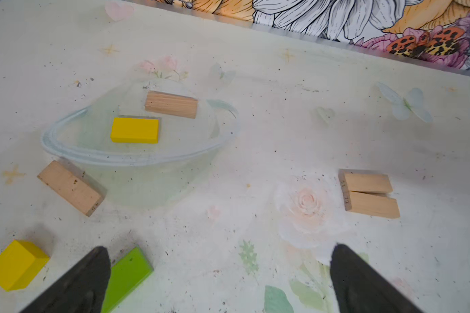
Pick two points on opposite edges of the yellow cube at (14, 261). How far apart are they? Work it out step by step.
Actual span ≈ 3.9 cm
Endpoints: (3, 251), (33, 279)
Span in the image = √((33 - 3)² + (279 - 251)²) = 41 px
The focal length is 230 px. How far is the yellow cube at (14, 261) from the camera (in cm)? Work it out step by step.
Distance from the camera = focal length × actual span / span in the image = 230 × 3.9 / 41 = 21.9 cm
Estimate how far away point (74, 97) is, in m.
0.337
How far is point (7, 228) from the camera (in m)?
0.254
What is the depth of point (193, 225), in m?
0.287
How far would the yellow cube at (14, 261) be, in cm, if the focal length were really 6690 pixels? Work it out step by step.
Distance from the camera = focal length × actual span / span in the image = 6690 × 3.9 / 41 = 636.4 cm
